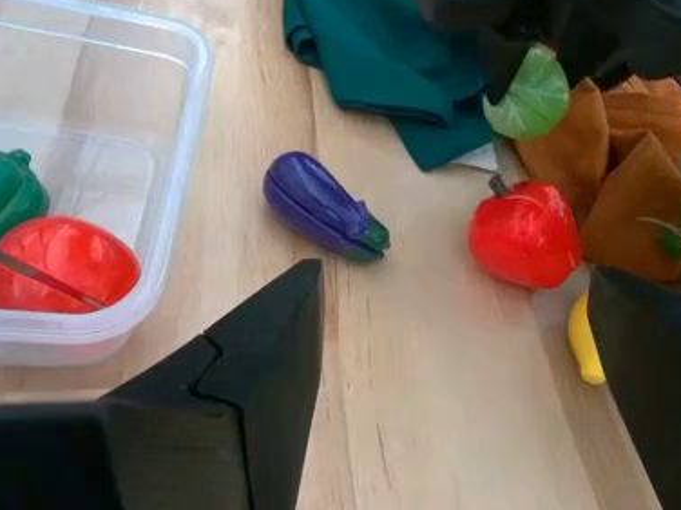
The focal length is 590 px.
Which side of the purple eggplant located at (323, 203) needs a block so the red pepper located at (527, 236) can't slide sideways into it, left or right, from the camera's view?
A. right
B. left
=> A.
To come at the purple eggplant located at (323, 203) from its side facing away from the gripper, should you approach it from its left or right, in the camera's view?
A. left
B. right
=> A.
